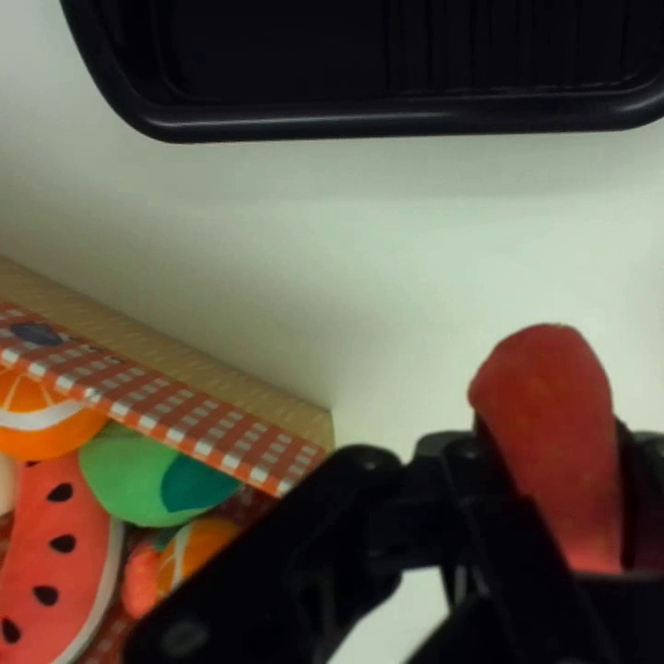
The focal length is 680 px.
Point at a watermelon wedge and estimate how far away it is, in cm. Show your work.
Position in the image: (64, 559)
Endpoints: (7, 553), (116, 579)
Apparent span = sqrt((116 - 7)**2 + (579 - 553)**2) = 112 px
Real span ~ 5.0 cm
Distance = focal length * real span / apparent span = 680 * 5.0 / 112 = 30.4 cm
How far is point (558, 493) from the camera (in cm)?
13.8
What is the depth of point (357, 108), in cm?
26.5
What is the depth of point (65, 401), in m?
0.274
